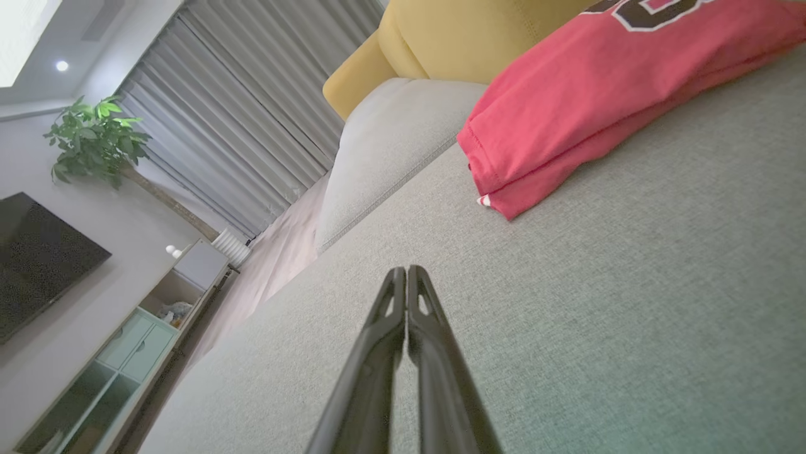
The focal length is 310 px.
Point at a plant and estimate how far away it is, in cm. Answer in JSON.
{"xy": [95, 135], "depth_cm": 236.8}
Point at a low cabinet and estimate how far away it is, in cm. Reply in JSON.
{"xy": [126, 353], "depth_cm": 176.6}
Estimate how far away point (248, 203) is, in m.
3.664
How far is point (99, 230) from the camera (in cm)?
237.5
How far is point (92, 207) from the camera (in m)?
2.427
